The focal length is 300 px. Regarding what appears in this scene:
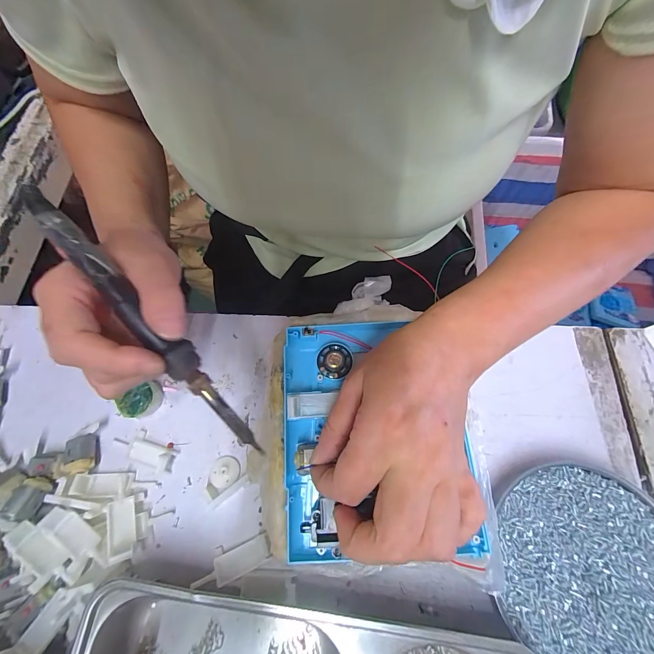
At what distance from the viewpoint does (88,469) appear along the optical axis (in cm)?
25.0

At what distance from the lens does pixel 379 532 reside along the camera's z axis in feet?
0.467

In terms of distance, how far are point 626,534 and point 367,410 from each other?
8.84 inches

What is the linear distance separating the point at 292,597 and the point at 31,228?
0.469 metres

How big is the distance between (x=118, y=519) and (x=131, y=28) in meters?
0.318

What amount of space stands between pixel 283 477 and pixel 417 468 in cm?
10.4

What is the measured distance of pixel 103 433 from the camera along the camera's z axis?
0.263 m

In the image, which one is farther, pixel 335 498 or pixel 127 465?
pixel 127 465

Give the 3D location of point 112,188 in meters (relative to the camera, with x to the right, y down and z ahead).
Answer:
(-0.177, -0.114, 0.249)

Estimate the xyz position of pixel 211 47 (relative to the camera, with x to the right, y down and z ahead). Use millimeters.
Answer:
(-59, -143, 155)

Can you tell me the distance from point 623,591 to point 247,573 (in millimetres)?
261

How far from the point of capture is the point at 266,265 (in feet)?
1.199

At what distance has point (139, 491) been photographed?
24.7cm

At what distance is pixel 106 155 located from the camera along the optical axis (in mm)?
264

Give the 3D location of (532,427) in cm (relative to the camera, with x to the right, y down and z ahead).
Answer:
(17.7, 8.6, 25.9)

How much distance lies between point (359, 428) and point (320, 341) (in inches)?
4.05

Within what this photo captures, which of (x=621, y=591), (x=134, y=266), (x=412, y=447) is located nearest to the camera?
(x=412, y=447)

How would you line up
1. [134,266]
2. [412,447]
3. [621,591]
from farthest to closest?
[621,591]
[134,266]
[412,447]

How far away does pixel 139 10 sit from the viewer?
150 mm

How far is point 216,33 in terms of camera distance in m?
0.150

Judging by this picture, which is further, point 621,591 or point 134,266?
point 621,591

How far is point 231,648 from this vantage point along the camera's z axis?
0.210 meters

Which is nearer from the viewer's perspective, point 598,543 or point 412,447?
point 412,447
